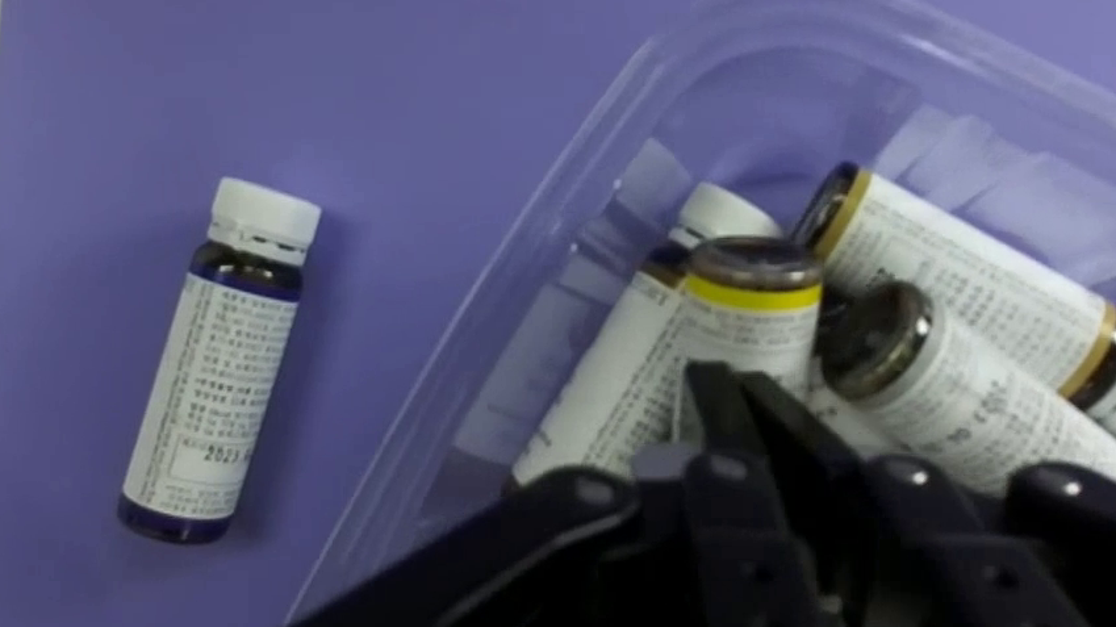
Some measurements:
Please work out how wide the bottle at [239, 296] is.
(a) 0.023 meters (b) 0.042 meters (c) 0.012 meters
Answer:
a
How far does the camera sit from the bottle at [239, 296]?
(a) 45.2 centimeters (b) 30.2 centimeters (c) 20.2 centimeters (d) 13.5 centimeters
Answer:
c
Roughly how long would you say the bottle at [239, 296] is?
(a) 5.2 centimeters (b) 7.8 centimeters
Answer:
b
